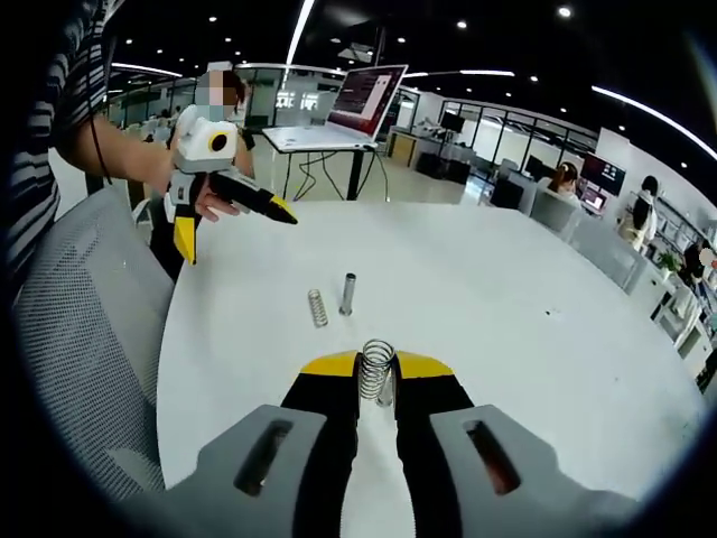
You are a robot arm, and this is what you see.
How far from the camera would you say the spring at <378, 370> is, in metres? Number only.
0.11
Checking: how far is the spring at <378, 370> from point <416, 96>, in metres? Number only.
6.24
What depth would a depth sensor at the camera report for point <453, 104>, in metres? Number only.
4.82
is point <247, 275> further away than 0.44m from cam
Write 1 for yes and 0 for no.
0
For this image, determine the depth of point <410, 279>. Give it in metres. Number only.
0.40
